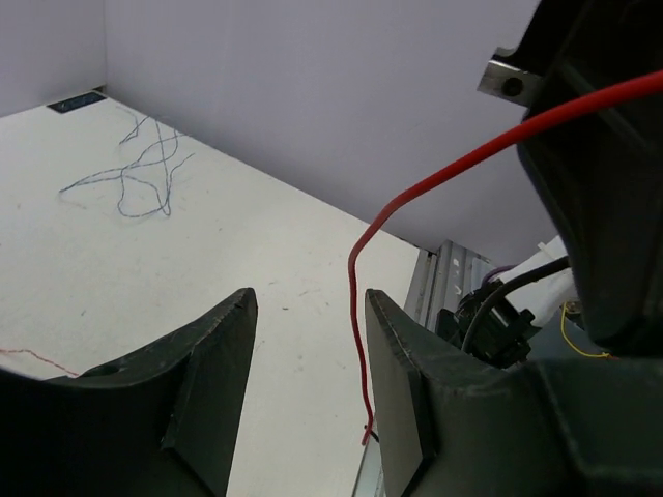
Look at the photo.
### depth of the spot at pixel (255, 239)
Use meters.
0.621 m

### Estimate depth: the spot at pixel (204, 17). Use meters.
0.681 m

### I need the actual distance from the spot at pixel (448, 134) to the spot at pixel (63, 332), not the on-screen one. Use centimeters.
60.0 cm

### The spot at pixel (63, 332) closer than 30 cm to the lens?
no

